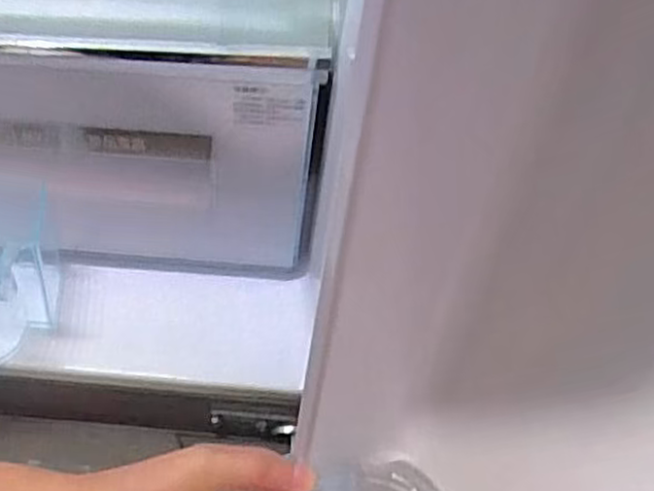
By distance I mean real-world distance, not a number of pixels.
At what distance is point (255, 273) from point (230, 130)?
0.150 metres

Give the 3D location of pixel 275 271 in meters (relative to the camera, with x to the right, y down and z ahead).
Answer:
(-0.044, 0.022, 0.604)

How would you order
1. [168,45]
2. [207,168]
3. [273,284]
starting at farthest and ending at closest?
[273,284], [207,168], [168,45]

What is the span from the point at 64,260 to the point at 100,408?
0.427 feet

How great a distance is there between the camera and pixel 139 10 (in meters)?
0.498

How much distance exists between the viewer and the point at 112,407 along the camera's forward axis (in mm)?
556

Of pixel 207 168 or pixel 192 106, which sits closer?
pixel 192 106

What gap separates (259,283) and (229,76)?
194 mm

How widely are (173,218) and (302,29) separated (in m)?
0.183

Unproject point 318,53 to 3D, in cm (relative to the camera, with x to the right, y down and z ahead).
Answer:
(-0.7, -12.0, 46.1)

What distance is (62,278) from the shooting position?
0.578 m

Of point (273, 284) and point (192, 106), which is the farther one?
point (273, 284)

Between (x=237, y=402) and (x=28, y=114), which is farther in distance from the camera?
(x=237, y=402)

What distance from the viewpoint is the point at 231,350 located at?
55.0cm

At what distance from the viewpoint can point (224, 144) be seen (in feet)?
1.667

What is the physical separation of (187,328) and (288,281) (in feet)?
0.305

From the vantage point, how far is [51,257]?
0.587 meters

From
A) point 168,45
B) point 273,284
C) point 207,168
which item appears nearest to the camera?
point 168,45

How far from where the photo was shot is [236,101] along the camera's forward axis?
1.574 ft

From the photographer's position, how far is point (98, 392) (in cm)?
54.7

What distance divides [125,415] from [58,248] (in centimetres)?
14.9

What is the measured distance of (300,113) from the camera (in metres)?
0.489

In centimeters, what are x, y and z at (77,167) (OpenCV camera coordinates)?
(-18.7, -5.9, 52.4)
